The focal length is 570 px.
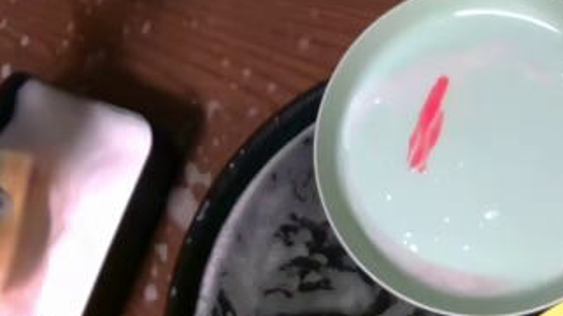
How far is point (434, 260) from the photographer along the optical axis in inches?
12.79

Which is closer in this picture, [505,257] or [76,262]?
[505,257]

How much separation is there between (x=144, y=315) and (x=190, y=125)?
5.64 inches

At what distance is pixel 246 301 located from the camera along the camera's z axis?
14.95 inches

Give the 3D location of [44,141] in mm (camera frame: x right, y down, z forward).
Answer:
(-192, -14, 475)

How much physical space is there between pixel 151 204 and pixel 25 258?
11.5 centimetres

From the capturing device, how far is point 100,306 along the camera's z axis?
1.353 ft

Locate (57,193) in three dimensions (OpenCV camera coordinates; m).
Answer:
(-0.173, 0.028, 0.452)

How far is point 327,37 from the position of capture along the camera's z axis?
1.325ft

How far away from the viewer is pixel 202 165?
0.427 meters

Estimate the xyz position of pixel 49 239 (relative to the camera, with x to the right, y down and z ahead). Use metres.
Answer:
(-0.174, 0.062, 0.442)

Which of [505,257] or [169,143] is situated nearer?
[505,257]

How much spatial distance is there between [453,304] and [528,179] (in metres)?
0.080

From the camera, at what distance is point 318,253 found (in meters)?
0.364

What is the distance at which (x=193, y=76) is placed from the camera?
0.451m

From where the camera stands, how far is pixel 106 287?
0.410 m

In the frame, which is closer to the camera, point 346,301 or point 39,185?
point 346,301

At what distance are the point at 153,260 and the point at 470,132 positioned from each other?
24.6 centimetres

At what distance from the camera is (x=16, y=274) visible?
0.453 m

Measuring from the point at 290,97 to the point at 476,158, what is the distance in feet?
0.469

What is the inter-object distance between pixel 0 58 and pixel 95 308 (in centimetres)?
29.5
